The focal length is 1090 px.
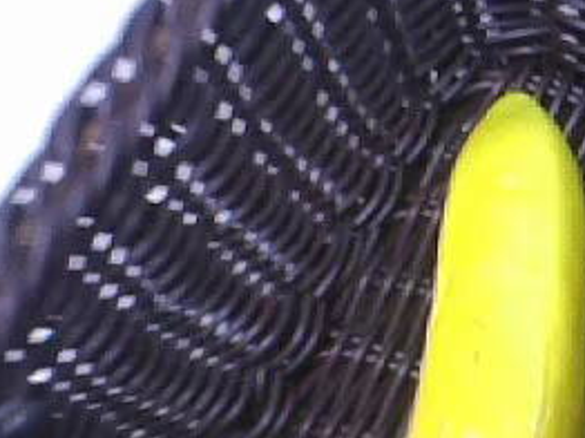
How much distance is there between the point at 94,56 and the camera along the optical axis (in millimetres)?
347

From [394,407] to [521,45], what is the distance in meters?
0.106

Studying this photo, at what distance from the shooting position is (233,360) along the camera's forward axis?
0.902 feet

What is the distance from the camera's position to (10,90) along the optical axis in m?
0.348

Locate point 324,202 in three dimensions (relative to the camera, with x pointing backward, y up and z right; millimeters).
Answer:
(-288, 4, 9)

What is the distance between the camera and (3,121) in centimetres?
34.4

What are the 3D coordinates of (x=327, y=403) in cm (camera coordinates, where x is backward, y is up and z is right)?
(-28.1, -4.7, 0.9)

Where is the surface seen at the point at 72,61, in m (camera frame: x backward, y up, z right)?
(-0.348, 0.049, -0.069)

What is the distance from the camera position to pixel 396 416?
0.275m

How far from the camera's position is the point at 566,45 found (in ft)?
0.965

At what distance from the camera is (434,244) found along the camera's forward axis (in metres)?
0.290

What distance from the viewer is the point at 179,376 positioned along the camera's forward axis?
263mm

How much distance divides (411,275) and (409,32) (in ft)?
0.212

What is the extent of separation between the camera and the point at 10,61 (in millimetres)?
353
